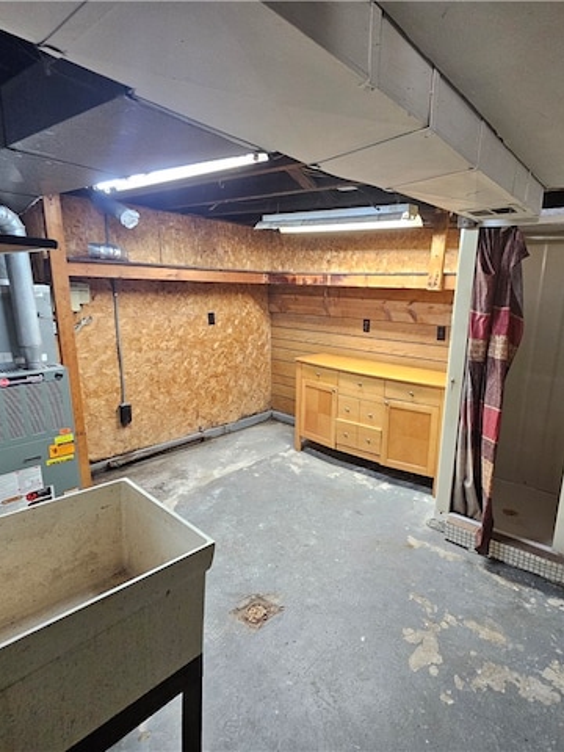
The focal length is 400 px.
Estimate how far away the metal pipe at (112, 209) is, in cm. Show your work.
Endpoints: (89, 194), (139, 223)
Physical size: about 43.0 cm
Size in pixels = sqrt((139 - 89)^2 + (223 - 194)^2) = 58 px
Depth = focal length * physical size / size in pixels = 400 * 43.0 / 58 = 296.6 cm
